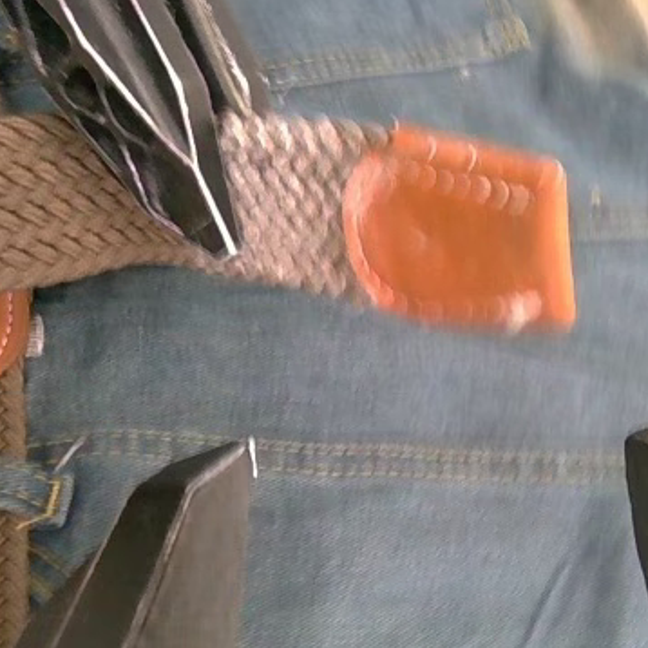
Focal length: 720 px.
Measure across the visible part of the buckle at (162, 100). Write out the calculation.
Physical span: about 3.6 cm
Edges: (88, 137), (250, 58)
Span in the image = sqrt((250 - 88)^2 + (137 - 58)^2) = 180 px
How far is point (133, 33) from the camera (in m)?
0.122
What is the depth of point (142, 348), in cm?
19.3
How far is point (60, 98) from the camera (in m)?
0.128
